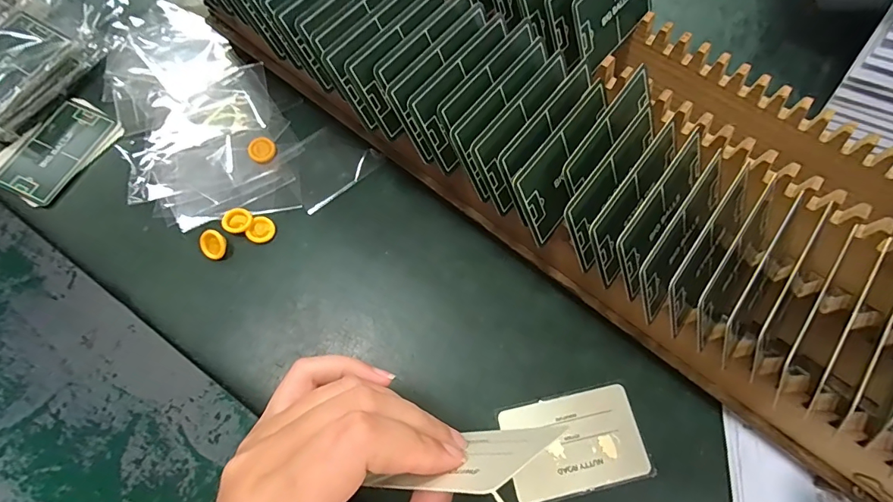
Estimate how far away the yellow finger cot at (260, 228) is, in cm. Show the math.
Opposite edges: (245, 231), (276, 231)
Physical span: about 2.3 cm
Span in the image = 276 - 245 = 31 px
Focal length: about 430 px
Distance = focal length * physical span / span in the image = 430 * 2.3 / 31 = 31.9 cm
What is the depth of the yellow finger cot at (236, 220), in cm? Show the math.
Opposite edges: (220, 220), (252, 220)
Physical span: about 2.3 cm
Span in the image = 252 - 220 = 32 px
Distance = focal length * physical span / span in the image = 430 * 2.3 / 32 = 30.9 cm
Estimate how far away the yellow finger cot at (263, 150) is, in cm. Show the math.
Opposite edges: (246, 150), (277, 150)
Physical span: about 2.4 cm
Span in the image = 277 - 246 = 31 px
Distance = focal length * physical span / span in the image = 430 * 2.4 / 31 = 33.3 cm
